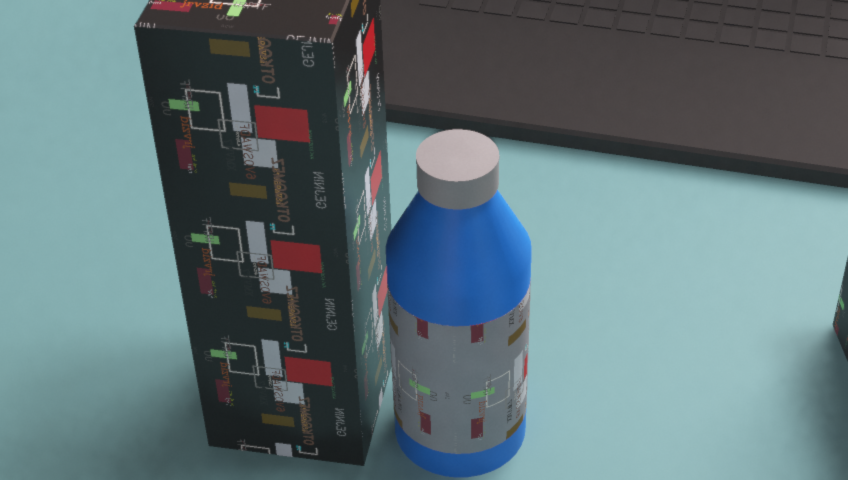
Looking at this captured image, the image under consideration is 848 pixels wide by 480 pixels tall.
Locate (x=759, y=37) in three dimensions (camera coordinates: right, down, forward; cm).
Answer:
(18.5, -11.1, 82.8)

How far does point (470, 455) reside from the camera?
60.9cm

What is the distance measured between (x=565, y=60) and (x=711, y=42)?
3.25 inches

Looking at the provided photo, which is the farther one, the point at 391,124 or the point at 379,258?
the point at 391,124

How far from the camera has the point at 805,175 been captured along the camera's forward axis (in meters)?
0.749

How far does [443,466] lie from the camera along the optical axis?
0.614 metres

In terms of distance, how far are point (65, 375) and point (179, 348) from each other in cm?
5.1

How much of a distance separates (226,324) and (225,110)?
0.104 m

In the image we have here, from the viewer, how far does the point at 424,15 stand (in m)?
0.854

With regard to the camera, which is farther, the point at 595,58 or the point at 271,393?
the point at 595,58

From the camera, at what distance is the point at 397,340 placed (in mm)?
585

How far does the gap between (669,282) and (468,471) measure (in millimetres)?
150

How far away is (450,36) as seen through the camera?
0.837 m

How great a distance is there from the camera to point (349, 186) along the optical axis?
534 millimetres

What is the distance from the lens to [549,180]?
0.760 m

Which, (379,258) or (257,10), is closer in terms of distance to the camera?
(257,10)

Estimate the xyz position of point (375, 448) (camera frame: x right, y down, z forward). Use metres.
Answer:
(-0.020, 0.087, 0.630)
